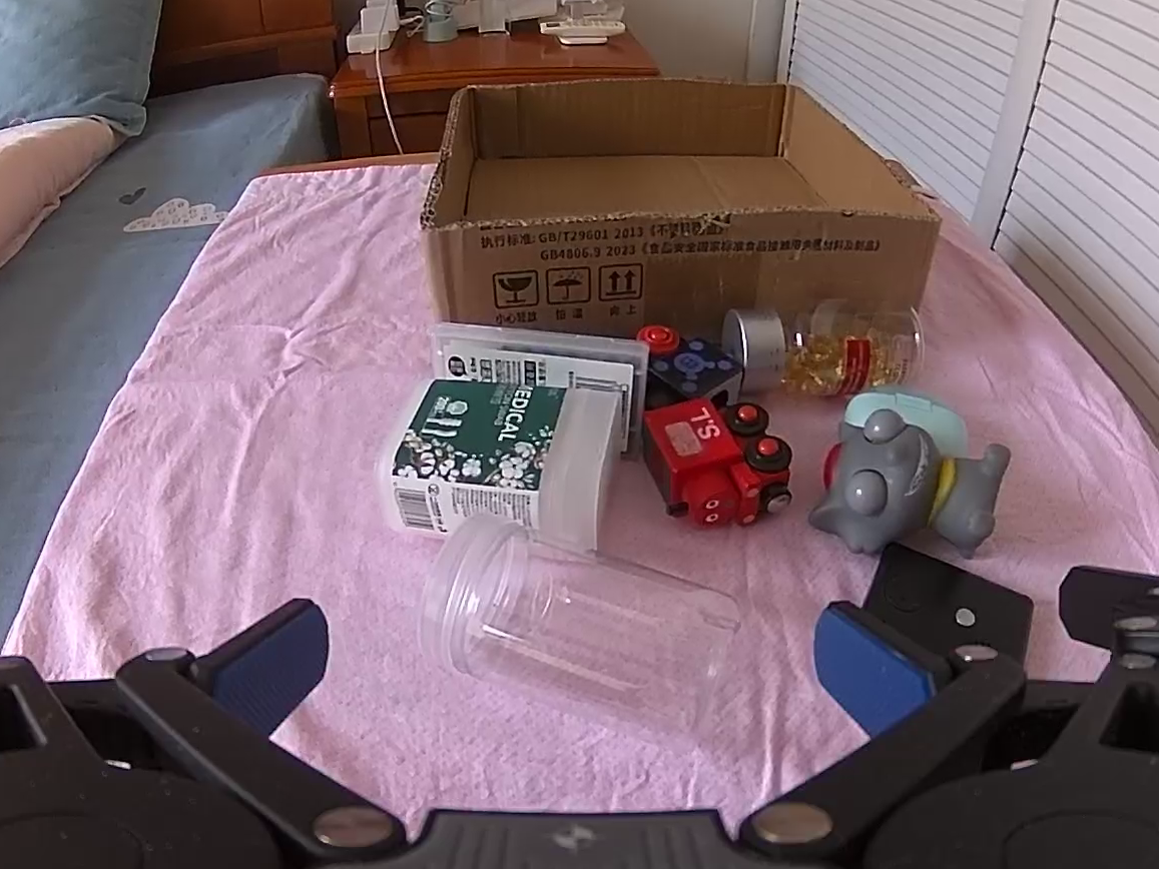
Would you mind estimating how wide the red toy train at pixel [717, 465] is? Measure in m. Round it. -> About 0.06 m.
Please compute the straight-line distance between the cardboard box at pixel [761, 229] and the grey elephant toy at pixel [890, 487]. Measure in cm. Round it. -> About 13 cm.
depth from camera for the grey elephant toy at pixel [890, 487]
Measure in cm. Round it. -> About 26 cm.
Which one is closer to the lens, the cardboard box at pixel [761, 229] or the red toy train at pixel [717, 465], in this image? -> The red toy train.
